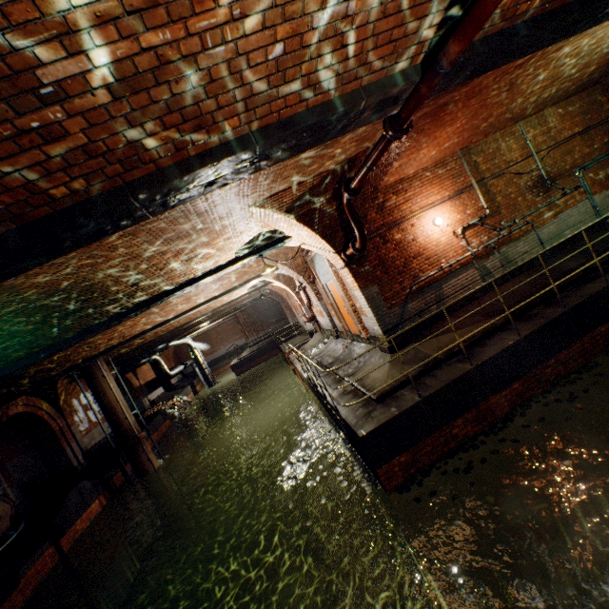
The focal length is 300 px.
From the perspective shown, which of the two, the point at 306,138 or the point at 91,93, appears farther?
the point at 306,138

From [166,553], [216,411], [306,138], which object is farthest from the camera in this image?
[216,411]

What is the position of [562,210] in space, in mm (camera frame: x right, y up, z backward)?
(7848, 2847, -9250)

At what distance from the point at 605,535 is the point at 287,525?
399 inches

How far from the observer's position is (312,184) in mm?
6137

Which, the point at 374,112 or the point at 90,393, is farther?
the point at 90,393

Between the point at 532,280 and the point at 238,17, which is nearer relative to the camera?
the point at 238,17

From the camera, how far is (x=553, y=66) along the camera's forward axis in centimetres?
671

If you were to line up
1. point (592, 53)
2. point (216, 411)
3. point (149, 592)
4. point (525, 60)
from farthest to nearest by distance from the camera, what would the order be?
1. point (216, 411)
2. point (149, 592)
3. point (592, 53)
4. point (525, 60)

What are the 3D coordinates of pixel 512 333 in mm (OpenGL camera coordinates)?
(4492, -627, -6578)

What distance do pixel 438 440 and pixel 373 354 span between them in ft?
10.6

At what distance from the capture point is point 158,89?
7.19 feet

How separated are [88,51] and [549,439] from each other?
349 inches

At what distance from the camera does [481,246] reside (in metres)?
8.66

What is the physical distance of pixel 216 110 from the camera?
257 cm

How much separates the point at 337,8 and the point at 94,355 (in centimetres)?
1328

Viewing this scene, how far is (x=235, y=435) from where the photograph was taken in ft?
85.9

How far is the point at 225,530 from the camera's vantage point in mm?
14258

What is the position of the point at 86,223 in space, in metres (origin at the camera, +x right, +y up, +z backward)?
(-2.00, 0.74, -2.78)

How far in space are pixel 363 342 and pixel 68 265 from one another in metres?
8.25

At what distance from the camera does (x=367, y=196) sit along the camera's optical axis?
287 inches

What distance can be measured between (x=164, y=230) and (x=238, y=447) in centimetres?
2236

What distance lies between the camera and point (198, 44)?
2.06 metres
